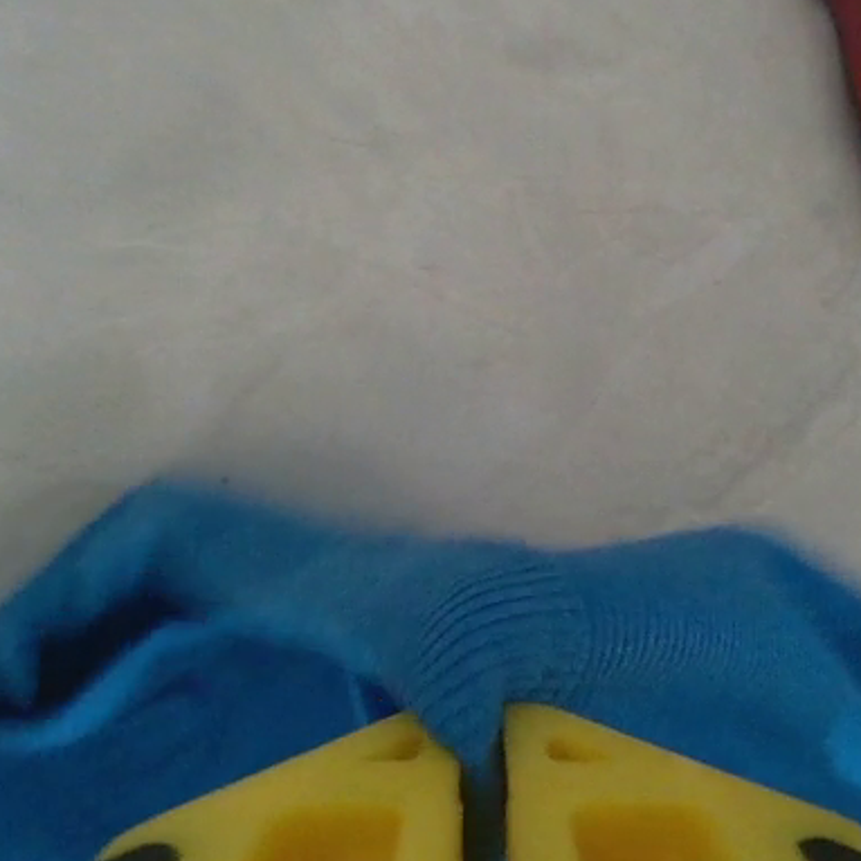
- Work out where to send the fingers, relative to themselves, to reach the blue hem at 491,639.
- 0.1 centimeters to the right; 1.1 centimeters up; 0.4 centimeters forward
